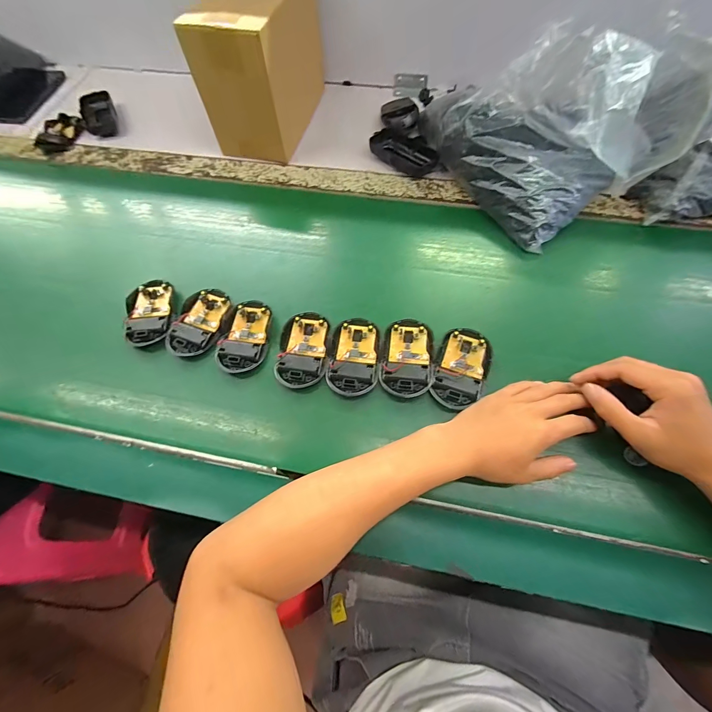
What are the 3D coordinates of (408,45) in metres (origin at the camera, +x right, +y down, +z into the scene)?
(0.122, -0.719, 0.768)

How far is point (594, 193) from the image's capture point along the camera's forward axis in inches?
17.89

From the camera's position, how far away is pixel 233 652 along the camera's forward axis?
205mm

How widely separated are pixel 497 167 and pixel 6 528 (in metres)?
1.05

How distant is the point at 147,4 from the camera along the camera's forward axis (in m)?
0.99

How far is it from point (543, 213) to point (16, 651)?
4.338 feet

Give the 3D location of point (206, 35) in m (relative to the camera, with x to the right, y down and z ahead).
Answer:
(-0.186, -0.398, 0.413)

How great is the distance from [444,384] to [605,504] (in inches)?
7.46

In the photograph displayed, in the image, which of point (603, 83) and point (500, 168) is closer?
point (603, 83)

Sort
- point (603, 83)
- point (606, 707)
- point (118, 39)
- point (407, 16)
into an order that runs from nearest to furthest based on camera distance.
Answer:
point (603, 83) < point (606, 707) < point (407, 16) < point (118, 39)

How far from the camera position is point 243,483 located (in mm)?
336

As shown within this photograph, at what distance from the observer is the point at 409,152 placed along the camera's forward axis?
51.9 centimetres

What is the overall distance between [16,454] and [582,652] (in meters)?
0.70

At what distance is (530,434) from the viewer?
0.966ft

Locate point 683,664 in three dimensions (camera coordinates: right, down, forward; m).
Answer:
(0.554, 0.521, 0.562)

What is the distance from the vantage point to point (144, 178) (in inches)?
21.09

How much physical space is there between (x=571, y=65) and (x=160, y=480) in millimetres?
643

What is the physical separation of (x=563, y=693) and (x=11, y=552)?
93.0 centimetres

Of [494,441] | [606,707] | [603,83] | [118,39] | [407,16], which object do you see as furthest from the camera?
[118,39]

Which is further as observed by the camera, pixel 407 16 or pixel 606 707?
pixel 407 16

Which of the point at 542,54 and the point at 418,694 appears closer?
the point at 418,694

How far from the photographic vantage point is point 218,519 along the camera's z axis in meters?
0.32

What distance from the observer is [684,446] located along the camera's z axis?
280 mm
